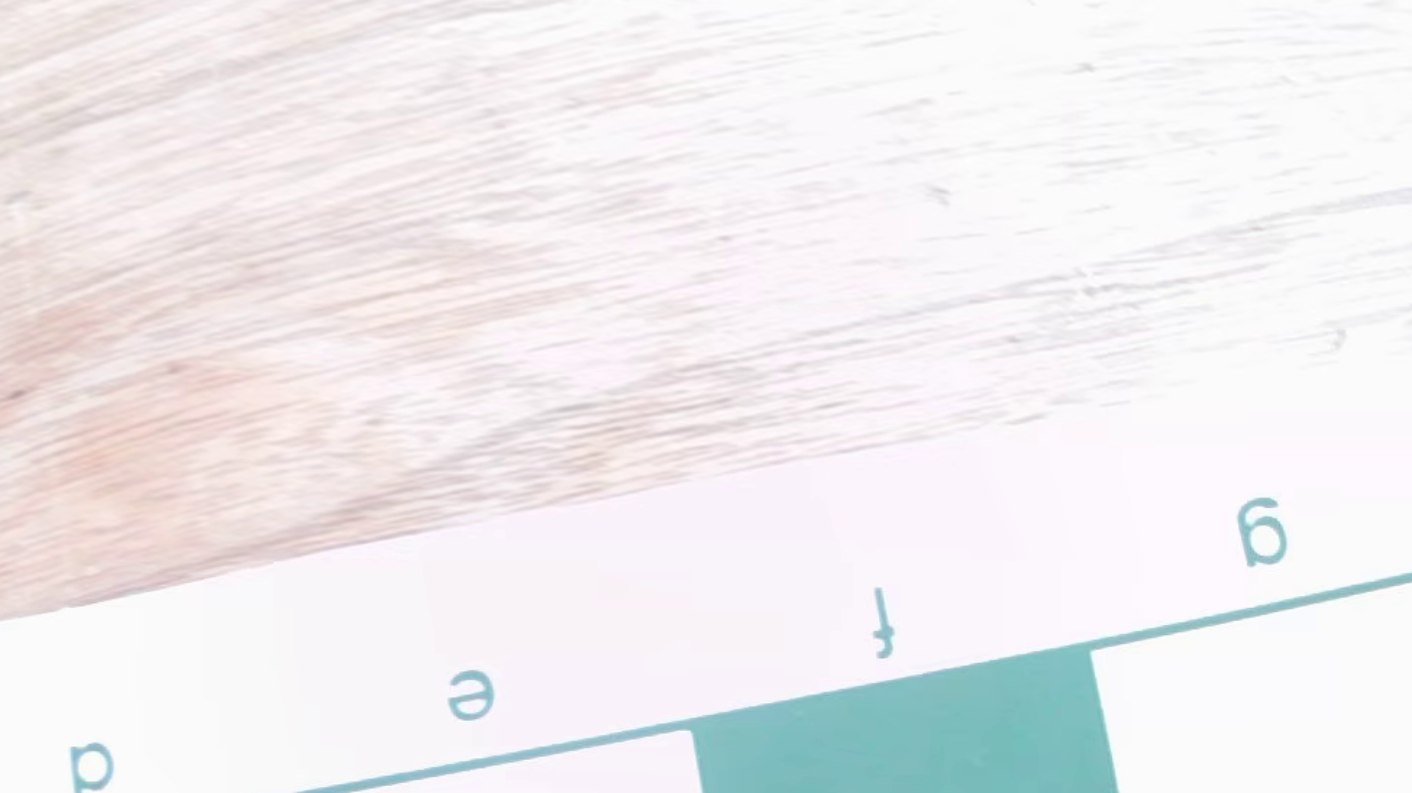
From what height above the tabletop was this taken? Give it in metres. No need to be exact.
0.16
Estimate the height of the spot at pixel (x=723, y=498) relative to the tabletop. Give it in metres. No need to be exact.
0.00
